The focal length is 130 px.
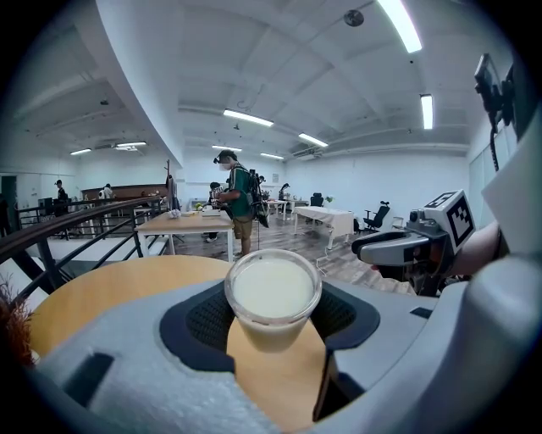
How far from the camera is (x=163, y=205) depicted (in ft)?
8.368

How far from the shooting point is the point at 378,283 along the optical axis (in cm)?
136.7

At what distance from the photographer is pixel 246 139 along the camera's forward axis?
5233 mm

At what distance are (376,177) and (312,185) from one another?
9.387ft

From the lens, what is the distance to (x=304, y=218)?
5525mm

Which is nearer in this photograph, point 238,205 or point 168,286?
point 168,286

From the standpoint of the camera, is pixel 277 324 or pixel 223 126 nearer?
pixel 277 324

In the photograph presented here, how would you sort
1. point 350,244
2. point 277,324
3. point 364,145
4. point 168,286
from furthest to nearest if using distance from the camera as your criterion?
1. point 364,145
2. point 350,244
3. point 168,286
4. point 277,324

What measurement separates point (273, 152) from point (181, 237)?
555.5cm

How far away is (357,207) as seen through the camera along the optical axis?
4.234 metres

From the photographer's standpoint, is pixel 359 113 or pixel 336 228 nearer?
pixel 336 228

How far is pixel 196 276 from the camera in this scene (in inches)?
18.01

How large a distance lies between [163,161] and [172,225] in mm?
5817

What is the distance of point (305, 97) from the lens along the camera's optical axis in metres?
2.649

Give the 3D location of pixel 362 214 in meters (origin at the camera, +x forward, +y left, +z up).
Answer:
(4.067, -3.307, 0.043)

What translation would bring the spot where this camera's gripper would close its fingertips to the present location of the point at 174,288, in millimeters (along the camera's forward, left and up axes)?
(255, 363, -216)

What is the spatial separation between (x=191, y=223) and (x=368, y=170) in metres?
5.353

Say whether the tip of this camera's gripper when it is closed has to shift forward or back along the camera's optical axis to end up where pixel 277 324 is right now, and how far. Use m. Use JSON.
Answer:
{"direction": "back", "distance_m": 0.043}

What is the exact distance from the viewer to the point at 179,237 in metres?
2.641

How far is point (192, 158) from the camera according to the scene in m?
5.187

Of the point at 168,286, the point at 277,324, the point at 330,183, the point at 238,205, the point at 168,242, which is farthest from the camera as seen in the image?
the point at 330,183

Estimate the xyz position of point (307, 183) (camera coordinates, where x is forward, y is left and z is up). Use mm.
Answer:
(6215, -1825, 1603)

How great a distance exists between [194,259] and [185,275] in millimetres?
138

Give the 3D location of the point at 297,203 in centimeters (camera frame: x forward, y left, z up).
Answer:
(637.6, -131.9, 62.1)

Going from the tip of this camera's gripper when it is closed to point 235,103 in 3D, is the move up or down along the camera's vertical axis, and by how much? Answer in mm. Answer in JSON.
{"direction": "up", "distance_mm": 3216}

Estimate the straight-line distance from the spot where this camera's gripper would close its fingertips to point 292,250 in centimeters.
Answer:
249.6

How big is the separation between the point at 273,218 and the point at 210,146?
14.817ft
